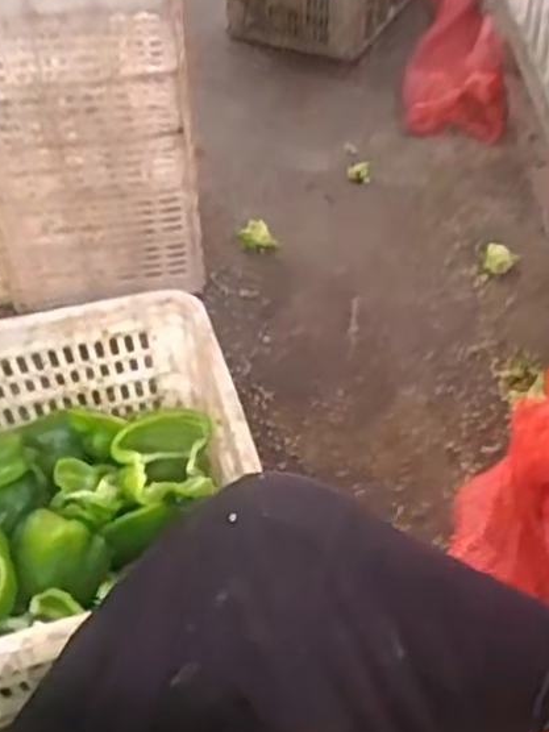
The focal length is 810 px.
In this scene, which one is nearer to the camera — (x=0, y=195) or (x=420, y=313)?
(x=0, y=195)

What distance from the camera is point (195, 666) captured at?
1.678ft

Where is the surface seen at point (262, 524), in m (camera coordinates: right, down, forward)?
(-0.007, 0.094, 0.483)

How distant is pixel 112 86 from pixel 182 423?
47.8cm

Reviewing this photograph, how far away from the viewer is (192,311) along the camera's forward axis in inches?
33.78

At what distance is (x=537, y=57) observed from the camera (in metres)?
1.59

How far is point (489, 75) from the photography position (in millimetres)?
1691

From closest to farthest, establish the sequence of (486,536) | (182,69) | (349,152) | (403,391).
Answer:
(486,536) < (182,69) < (403,391) < (349,152)

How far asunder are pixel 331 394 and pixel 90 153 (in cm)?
46.7

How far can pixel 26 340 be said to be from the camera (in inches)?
33.53

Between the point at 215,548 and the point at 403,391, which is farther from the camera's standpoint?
the point at 403,391

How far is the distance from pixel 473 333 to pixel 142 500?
0.65 meters

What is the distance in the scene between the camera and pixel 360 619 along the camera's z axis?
17.73 inches

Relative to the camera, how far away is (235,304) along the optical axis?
1.31 metres

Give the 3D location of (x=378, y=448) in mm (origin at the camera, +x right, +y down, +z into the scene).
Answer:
(138, 109, 1076)

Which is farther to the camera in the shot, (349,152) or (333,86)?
(333,86)

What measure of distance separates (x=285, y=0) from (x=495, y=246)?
3.380ft

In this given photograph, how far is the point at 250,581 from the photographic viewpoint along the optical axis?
1.561 feet

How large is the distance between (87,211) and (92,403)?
0.35 m

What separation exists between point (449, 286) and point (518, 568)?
58.1 cm

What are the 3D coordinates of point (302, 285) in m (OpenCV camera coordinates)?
(0.046, -0.133, 1.342)

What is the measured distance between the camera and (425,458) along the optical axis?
1.06 meters

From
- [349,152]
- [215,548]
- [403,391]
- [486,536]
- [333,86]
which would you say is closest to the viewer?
[215,548]
